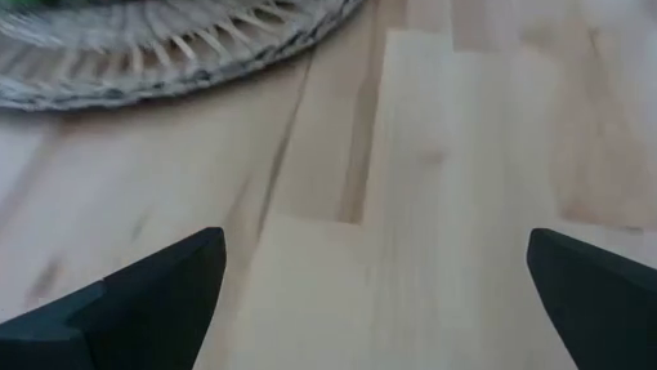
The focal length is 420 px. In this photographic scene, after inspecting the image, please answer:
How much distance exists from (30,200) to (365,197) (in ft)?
0.524

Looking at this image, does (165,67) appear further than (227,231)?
Yes

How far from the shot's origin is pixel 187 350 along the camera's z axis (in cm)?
8.8

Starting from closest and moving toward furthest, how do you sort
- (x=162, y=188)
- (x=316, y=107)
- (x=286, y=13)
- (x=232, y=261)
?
(x=232, y=261), (x=162, y=188), (x=316, y=107), (x=286, y=13)

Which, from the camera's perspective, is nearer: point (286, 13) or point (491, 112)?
point (491, 112)

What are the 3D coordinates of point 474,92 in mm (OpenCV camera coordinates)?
(83, -53, 233)

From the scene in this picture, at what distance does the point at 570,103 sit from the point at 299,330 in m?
0.188

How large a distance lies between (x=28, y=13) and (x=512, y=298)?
0.353m

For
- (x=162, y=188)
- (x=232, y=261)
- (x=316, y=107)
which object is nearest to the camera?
(x=232, y=261)

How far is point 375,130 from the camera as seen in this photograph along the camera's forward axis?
21.9 centimetres

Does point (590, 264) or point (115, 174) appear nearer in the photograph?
point (590, 264)

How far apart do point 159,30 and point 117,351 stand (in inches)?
10.19

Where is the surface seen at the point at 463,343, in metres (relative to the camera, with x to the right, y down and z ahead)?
(0.049, 0.058, 0.153)

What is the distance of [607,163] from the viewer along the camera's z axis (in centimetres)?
19.9

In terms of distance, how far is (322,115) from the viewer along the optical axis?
0.227 m

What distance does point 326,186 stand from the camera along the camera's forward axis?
0.199 metres

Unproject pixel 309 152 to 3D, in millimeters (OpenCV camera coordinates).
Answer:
(-9, -16, 212)

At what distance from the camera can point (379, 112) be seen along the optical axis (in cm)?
22.7

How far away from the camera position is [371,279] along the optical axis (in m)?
0.169

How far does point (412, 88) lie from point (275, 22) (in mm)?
108

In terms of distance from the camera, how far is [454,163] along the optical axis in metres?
0.203

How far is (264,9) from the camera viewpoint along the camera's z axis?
28.7cm
